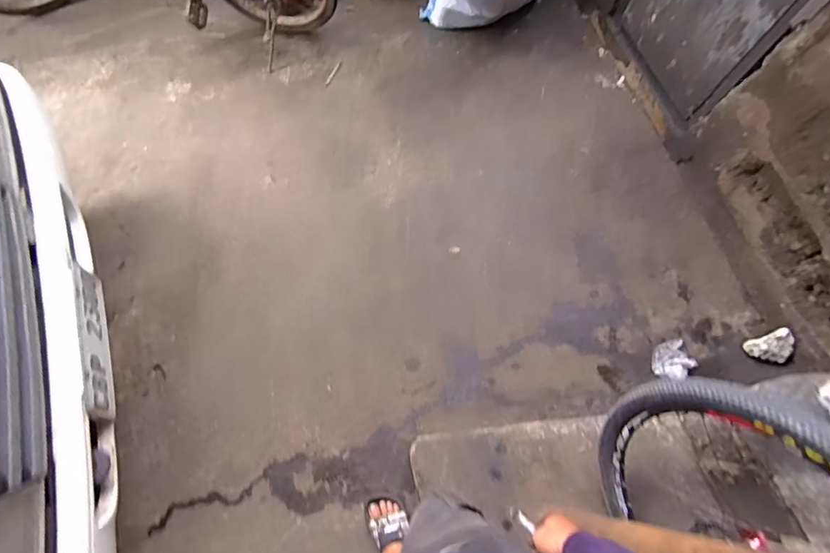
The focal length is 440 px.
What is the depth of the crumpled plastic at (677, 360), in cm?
144.5
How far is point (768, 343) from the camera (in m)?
1.40
